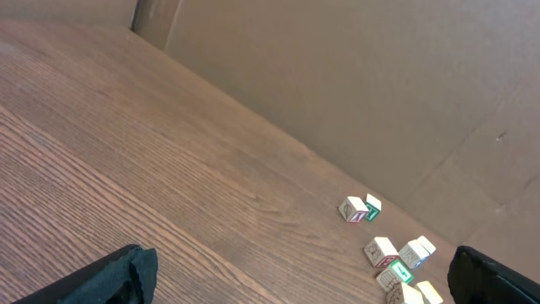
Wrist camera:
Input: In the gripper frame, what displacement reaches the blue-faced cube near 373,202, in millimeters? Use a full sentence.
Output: In the gripper's frame, the offset from the fingertips to the blue-faced cube near 373,202 is 139 millimeters right, 219 millimeters down and 350 millimeters forward.
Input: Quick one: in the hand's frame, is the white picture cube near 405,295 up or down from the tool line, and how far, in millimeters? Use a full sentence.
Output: In the gripper frame, the vertical correction needed to align with the white picture cube near 405,295 is 226 millimeters down.
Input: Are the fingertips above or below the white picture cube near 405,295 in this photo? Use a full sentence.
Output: In the photo, the fingertips are above the white picture cube near 405,295.
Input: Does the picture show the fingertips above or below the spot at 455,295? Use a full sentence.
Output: The fingertips appear above the spot at 455,295 in the picture.
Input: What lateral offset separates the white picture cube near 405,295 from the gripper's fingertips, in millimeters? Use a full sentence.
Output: The lateral offset of the white picture cube near 405,295 from the gripper fingertips is 134 millimeters right.
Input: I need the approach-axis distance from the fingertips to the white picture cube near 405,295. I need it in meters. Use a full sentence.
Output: The fingertips would draw level with the white picture cube near 405,295 after a forward move of 0.17 meters.
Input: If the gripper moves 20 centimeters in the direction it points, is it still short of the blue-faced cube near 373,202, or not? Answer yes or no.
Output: yes
